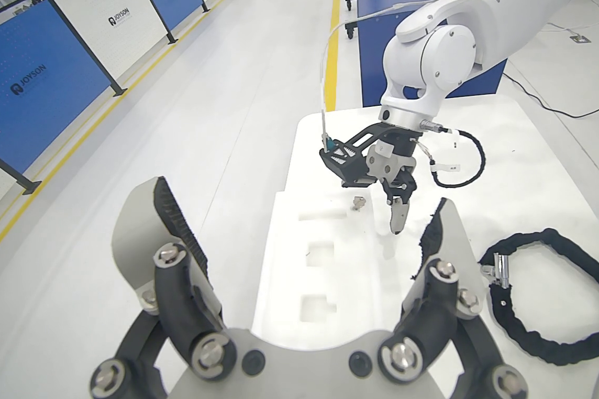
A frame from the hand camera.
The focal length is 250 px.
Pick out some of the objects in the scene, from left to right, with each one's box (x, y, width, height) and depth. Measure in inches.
small metal part: [351, 196, 16, 15]; 19.3 in
small metal part: [494, 253, 16, 36]; 14.5 in

